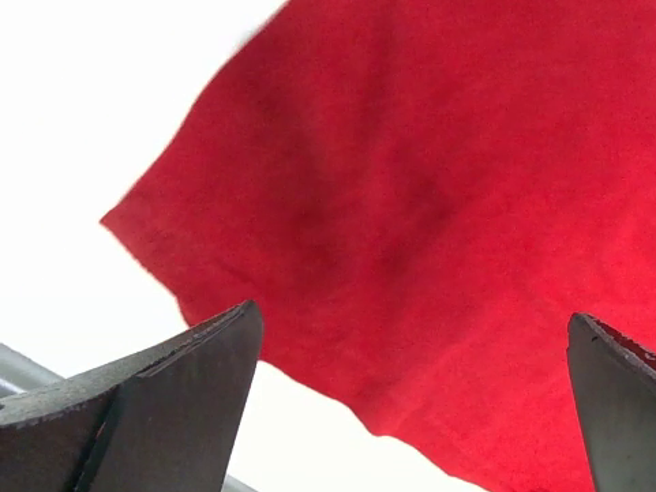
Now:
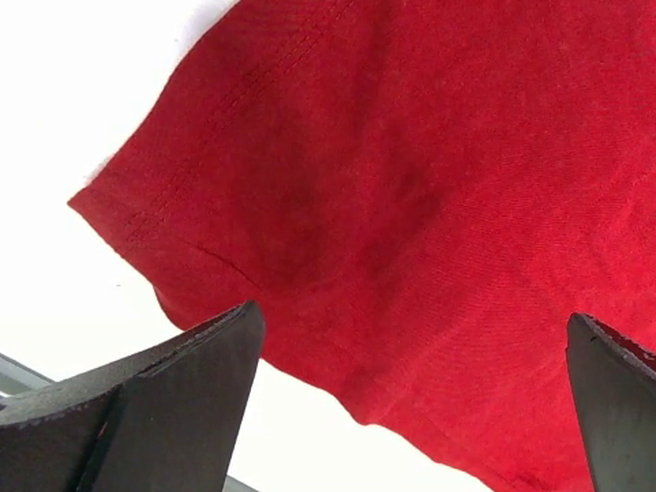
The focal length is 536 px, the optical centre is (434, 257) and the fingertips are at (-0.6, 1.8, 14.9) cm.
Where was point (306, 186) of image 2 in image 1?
[316, 204]
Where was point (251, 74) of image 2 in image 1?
[265, 102]
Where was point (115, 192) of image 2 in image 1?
[140, 212]
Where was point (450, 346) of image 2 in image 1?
[459, 360]
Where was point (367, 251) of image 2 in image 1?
[376, 266]
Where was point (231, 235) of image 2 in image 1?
[247, 251]
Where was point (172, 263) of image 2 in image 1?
[192, 278]
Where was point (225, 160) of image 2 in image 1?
[241, 181]
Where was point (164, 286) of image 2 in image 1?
[185, 300]
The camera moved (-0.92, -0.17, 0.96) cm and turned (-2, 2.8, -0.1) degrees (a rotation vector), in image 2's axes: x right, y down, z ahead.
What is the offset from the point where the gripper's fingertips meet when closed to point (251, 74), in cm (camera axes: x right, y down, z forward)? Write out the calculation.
Match in image 1: (265, 102)
Lens distortion: small
With the camera's turn undone = (265, 102) rotated by (2, -2.8, 0.1) degrees = (234, 78)
Parallax in x = 234 − 251 = -17 px
Pixels from centre = 234 − 434 = -200 px
Depth = (focal length × move right − pixels from centre × move ahead) ÷ parallax = (536 × (-0.92) − (-200) × 0.96) ÷ (-17) = (-493.12 − (-192)) ÷ (-17) = -301.12 ÷ (-17) = 17.7 cm
Right of the camera = (x − centre x) × depth ÷ focal length = (251 − 434) × 17.7 ÷ 536 = -6.0 cm
Down from the camera = (y − centre y) × depth ÷ focal length = (74 − 257) × 17.7 ÷ 536 = -6.0 cm
Offset = (right, down, depth) − fingertips = (-6.0, -6.0, 17.7) − (-0.6, 1.8, 14.9) = (-5.4, -7.8, 2.8) cm
Between the fingers? no
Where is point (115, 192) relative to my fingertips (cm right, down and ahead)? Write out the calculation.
Match in image 1: (140, 212)
Lens distortion: small, but the point shifts too little to triangulate reliably
Depth ≈ 17.8 cm
Right of the camera = (x − centre x) × depth ÷ focal length = (115 − 434) × 17.8 ÷ 536 = -10.6 cm
Down from the camera = (y − centre y) × depth ÷ focal length = (192 − 257) × 17.8 ÷ 536 = -2.2 cm
Offset = (right, down, depth) − fingertips = (-10.6, -2.2, 17.8) − (-0.6, 1.8, 14.9) = (-10.0, -4.0, 2.9) cm
Between the fingers? no
